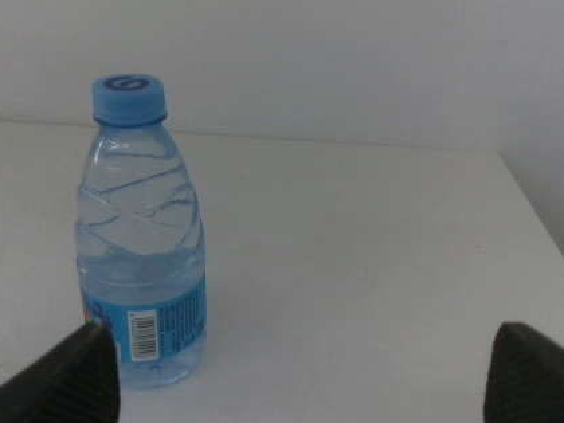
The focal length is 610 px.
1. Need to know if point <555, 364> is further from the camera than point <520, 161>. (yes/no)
no
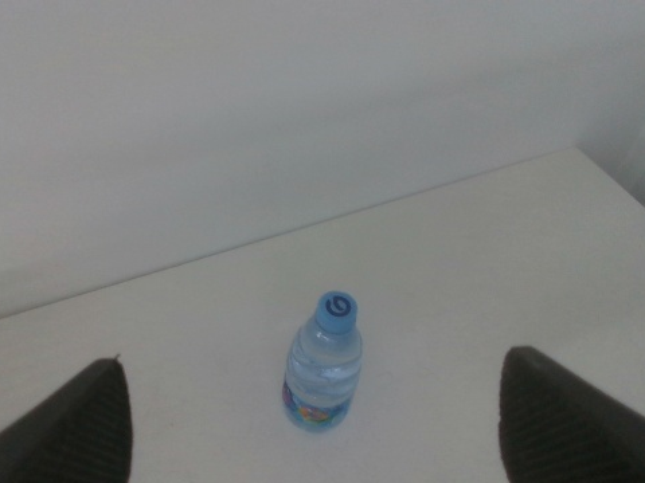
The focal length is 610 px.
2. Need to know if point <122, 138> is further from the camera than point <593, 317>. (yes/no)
no
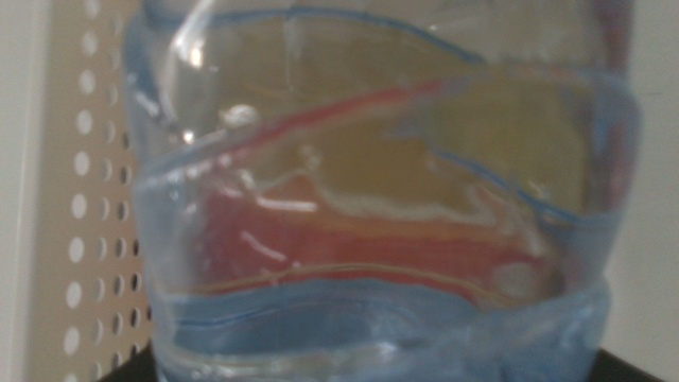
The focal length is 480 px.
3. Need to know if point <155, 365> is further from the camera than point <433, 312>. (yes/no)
no
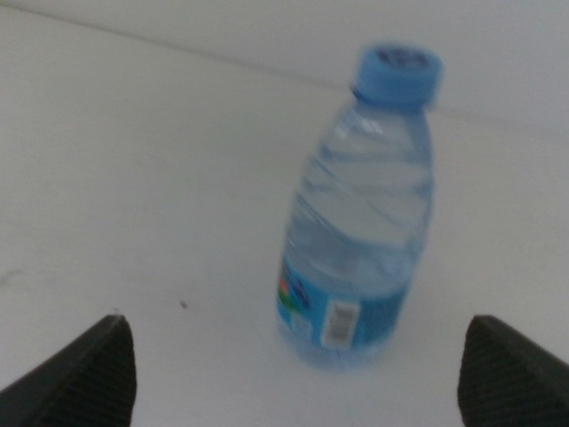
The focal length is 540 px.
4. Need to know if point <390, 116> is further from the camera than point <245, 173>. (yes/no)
no
